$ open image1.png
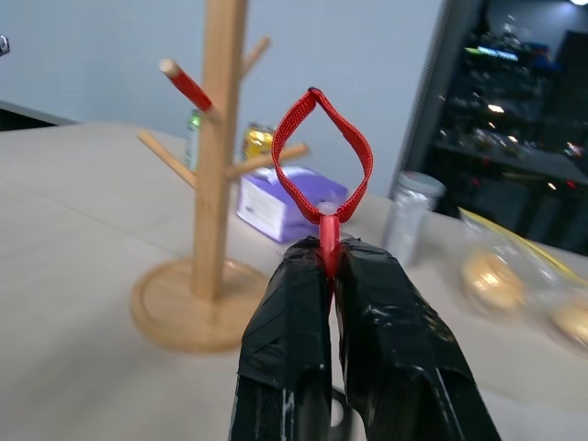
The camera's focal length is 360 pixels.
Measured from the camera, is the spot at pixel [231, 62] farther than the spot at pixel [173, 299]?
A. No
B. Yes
A
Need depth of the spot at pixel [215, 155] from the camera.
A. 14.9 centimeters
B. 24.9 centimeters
B
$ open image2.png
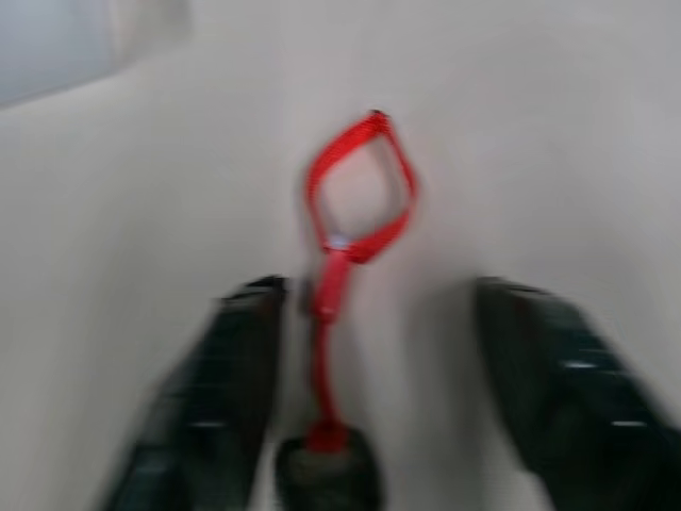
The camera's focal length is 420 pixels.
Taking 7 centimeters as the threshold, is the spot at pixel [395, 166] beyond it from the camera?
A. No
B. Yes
B
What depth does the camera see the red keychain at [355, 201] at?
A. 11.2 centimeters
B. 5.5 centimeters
A
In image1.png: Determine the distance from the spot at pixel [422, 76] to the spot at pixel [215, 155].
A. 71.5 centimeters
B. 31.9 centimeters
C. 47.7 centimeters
A
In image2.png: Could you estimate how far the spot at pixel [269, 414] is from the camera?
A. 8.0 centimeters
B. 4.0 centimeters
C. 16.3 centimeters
A
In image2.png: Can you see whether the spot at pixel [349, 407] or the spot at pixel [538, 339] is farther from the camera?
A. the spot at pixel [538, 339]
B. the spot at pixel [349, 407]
B
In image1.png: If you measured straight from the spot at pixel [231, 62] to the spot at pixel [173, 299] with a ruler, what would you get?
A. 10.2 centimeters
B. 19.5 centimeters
B
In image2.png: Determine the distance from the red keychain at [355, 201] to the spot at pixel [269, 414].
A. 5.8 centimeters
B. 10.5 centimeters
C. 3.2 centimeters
A
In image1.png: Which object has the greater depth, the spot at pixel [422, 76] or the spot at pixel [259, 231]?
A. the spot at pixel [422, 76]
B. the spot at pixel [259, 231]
A
